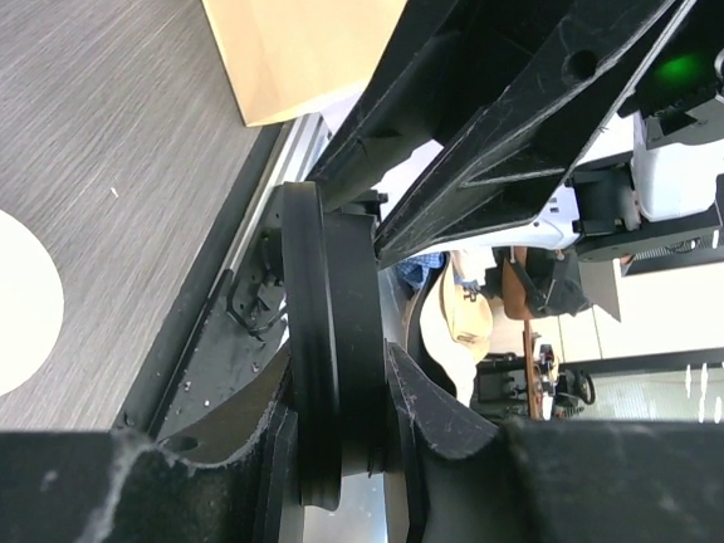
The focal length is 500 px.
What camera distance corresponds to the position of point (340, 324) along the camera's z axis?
10.6cm

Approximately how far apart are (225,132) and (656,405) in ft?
13.43

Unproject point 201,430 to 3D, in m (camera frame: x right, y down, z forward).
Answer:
(-0.026, 0.026, 0.078)

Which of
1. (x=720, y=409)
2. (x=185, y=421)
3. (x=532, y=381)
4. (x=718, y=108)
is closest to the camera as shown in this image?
(x=718, y=108)

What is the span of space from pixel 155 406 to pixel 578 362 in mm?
4104

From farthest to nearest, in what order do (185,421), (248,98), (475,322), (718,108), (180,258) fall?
(475,322), (248,98), (180,258), (185,421), (718,108)

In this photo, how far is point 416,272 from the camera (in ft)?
3.10

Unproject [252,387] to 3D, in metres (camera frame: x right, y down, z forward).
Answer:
(-0.023, 0.024, 0.100)

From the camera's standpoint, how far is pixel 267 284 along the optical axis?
21.38 inches

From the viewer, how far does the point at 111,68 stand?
0.41 metres

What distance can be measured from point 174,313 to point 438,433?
0.40 metres

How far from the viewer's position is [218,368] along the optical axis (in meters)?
0.46

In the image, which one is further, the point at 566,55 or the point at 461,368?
the point at 461,368

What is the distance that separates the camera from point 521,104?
14.2cm

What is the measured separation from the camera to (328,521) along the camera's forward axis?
0.58 m

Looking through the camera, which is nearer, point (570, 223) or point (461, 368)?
point (570, 223)

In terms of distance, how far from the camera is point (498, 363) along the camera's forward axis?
11.520ft

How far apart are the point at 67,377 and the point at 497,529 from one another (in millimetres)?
357

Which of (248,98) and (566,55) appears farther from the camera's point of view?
(248,98)

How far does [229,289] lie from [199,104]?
195 millimetres

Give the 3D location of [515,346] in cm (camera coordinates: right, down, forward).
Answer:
(114.3, 55.8, 366.6)

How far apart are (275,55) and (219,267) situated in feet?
0.79

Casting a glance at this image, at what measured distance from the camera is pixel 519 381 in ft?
11.44
